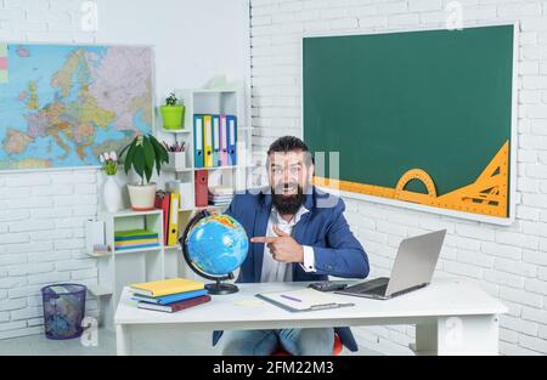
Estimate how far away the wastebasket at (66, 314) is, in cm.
534.0
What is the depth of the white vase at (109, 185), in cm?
550.0
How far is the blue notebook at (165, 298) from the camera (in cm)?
303.7
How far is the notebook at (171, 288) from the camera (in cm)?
307.2
